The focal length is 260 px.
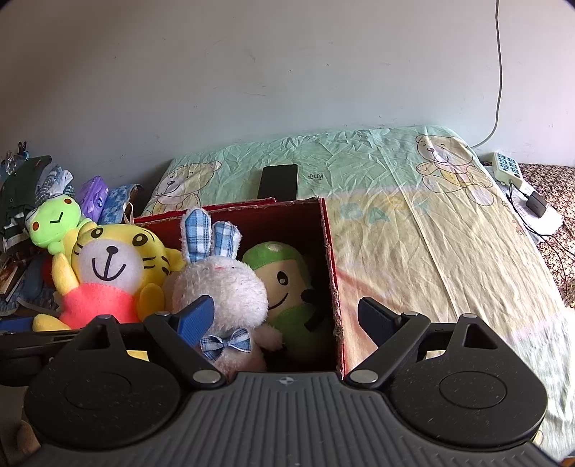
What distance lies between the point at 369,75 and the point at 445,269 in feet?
1.50

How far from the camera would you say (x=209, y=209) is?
291 mm

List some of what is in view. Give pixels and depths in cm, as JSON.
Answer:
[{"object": "rabbit", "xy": [219, 287], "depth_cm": 18.6}, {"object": "bed sheet", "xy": [413, 222], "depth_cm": 40.3}, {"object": "red box", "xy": [328, 251], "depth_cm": 22.8}]

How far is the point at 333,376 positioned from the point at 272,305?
18.2cm

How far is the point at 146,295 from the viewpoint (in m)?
0.23

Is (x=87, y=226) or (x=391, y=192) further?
(x=391, y=192)

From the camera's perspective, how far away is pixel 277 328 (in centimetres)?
22.7

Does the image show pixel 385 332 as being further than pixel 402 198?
No

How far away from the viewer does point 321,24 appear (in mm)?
434

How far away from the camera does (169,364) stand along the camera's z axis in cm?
6.3

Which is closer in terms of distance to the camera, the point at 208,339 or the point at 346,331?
the point at 208,339

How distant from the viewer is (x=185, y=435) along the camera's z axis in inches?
1.42

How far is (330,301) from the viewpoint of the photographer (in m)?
0.23

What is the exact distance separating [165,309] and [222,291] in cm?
9.6

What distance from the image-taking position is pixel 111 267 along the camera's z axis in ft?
0.73

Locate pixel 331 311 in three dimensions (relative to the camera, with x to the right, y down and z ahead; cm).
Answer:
(3.7, 6.9, 22.8)

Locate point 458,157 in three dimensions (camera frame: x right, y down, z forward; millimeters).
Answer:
(384, -172, 502)

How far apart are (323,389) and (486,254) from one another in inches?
16.35
